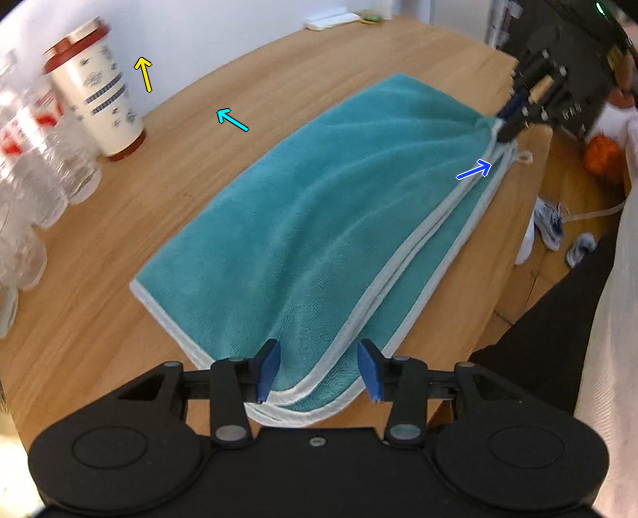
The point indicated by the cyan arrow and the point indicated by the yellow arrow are 171 mm apart.
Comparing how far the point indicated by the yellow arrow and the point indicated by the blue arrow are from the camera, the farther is the point indicated by the yellow arrow.
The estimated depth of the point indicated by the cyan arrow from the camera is 301 mm.
